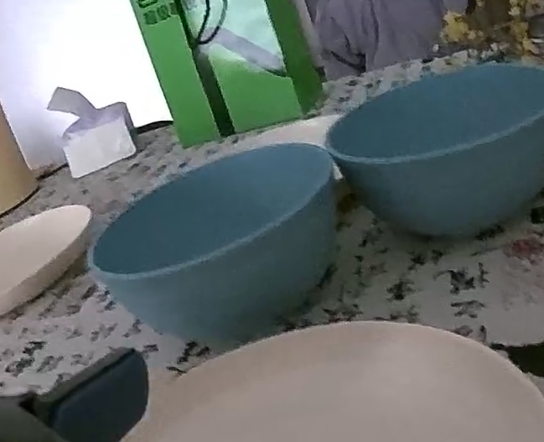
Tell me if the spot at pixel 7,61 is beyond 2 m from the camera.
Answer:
Yes.
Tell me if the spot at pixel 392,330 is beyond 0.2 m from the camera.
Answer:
Yes.
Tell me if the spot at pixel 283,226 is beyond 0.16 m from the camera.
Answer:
Yes.
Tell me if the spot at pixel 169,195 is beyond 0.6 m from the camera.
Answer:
No.
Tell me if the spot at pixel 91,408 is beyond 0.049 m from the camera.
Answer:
Yes.
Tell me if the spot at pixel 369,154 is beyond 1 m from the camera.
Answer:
No.
